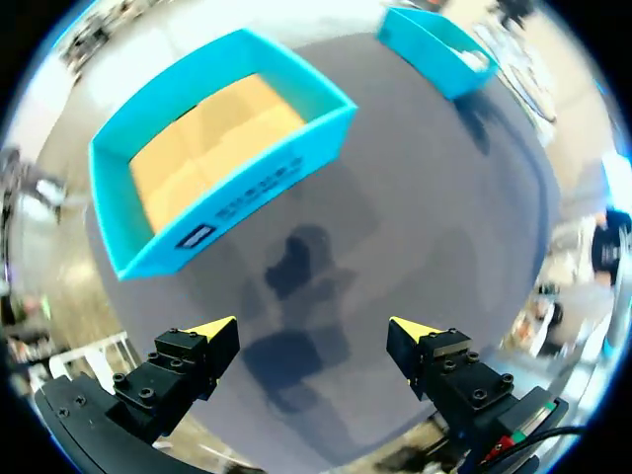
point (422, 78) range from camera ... 15.3 inches
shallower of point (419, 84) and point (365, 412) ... Point (365, 412)
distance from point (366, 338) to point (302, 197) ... 10.6 inches
